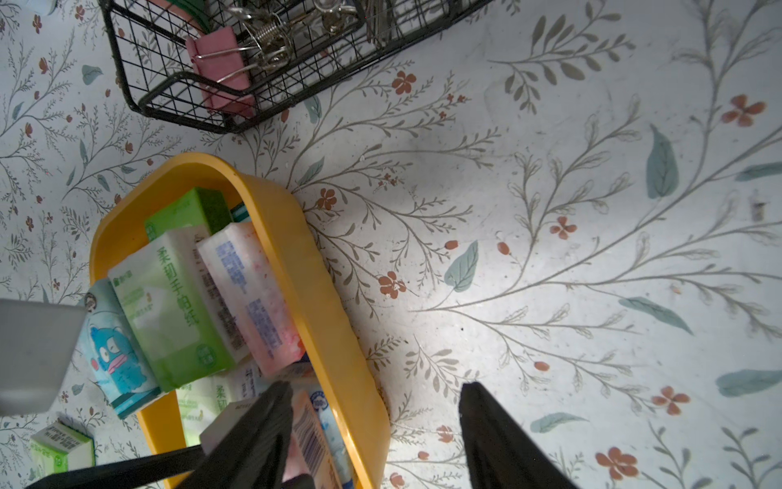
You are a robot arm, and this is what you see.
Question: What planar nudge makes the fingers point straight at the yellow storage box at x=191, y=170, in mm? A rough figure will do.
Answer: 118 millimetres left, then 47 millimetres up.

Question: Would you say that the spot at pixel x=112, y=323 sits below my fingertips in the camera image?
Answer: No.

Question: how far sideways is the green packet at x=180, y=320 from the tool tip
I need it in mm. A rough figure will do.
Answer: 106 millimetres left.

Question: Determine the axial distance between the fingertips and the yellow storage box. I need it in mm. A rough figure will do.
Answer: 108 millimetres.

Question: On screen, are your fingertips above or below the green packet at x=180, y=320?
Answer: Below.

